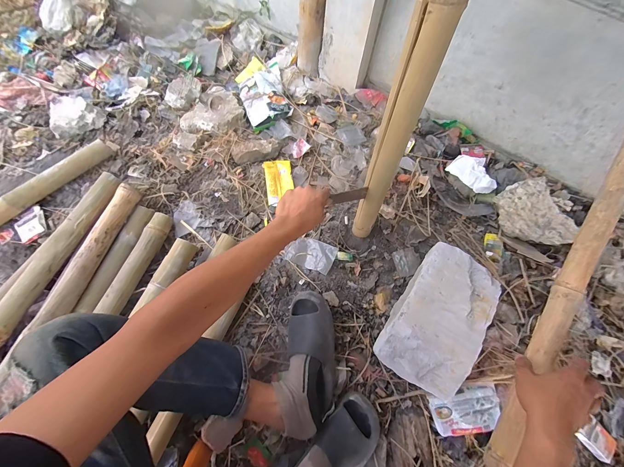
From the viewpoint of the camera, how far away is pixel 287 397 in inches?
21.58

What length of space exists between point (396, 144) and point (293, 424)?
0.609 m

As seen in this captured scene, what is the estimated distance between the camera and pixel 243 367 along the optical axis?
556 millimetres

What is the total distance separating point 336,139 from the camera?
37.25 inches

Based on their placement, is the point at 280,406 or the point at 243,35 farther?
the point at 243,35

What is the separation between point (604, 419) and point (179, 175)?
52.67 inches

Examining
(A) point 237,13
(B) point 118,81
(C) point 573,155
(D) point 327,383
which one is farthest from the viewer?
(A) point 237,13

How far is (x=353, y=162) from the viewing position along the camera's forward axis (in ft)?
3.045

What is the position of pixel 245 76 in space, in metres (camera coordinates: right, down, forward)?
(-0.267, -0.627, 1.061)

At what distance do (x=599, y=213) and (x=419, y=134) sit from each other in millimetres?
598

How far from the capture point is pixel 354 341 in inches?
27.46

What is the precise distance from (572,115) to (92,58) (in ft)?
5.312

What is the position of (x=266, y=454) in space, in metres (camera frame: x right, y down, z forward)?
(-0.103, 0.503, 0.604)

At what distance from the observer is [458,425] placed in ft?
2.050

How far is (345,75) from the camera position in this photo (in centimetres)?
99.1

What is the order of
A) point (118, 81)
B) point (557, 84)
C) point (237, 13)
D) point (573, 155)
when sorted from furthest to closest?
point (237, 13)
point (118, 81)
point (573, 155)
point (557, 84)

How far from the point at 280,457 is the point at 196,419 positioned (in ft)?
0.695

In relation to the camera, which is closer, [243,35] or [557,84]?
[557,84]

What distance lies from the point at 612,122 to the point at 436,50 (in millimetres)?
659

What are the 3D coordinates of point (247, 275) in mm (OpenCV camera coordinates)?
(-100, 65, 413)

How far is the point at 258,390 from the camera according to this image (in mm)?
537

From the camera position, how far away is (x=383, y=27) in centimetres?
86.6
